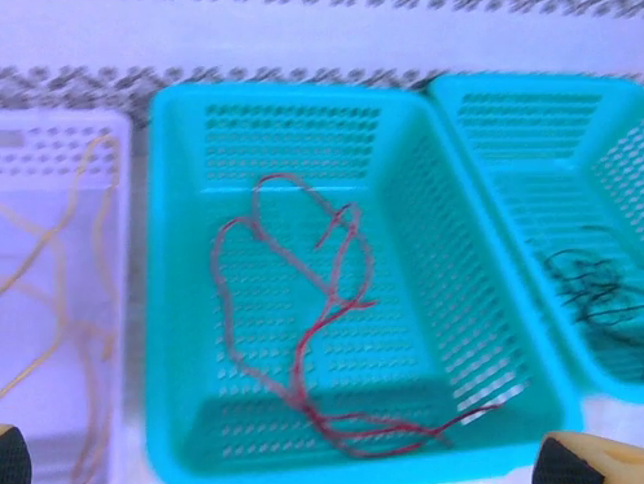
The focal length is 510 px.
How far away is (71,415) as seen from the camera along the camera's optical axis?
1.153 feet

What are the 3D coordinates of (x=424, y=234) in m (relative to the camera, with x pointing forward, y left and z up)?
(0.469, -0.091, 0.006)

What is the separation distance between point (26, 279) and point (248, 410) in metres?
0.22

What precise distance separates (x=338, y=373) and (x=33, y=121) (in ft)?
1.11

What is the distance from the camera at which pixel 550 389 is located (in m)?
0.33

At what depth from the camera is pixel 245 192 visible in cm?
52.1

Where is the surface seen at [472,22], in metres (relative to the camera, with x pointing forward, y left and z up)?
(0.512, -0.143, 0.210)

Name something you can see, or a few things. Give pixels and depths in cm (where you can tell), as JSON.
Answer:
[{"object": "yellow-orange cables", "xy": [18, 273]}, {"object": "lavender basket", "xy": [0, 135], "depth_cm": 42.9}, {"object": "red cables", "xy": [294, 369]}]

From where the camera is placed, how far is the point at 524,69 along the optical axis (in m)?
0.57

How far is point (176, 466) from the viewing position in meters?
0.25

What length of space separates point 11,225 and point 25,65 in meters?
0.14

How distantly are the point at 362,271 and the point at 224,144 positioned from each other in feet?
0.59

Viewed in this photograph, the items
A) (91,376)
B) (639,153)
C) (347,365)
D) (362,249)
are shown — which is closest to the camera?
(91,376)

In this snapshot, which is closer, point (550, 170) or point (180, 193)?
point (180, 193)

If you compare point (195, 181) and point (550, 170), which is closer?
point (195, 181)

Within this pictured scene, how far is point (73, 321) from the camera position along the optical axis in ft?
1.30

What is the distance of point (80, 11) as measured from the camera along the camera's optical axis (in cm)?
41.0

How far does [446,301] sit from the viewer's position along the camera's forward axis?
0.43 m
